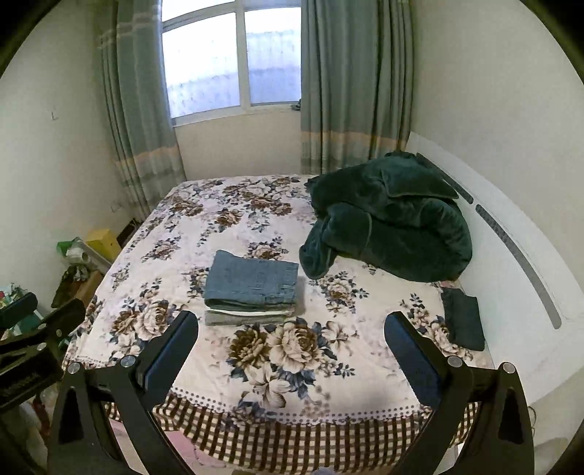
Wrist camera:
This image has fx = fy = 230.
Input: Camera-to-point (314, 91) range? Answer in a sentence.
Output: Point (314, 91) appears at a camera distance of 1.35 metres.
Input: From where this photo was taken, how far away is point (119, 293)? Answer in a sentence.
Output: The z-distance from the camera to point (119, 293) is 0.84 metres.
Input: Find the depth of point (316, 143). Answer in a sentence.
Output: Relative to the camera, point (316, 143) sits at a depth of 1.61 metres.
